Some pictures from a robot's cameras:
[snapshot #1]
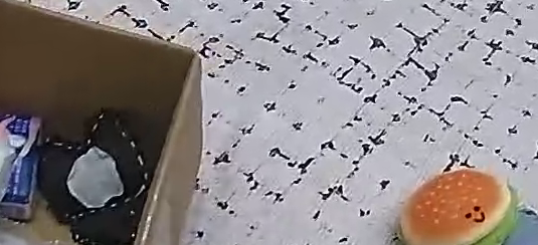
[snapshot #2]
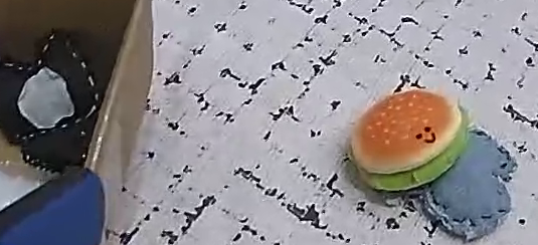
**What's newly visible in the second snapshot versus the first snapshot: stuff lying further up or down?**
down

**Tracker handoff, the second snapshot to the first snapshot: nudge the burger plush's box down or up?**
down

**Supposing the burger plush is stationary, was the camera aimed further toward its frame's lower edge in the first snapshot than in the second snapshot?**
no

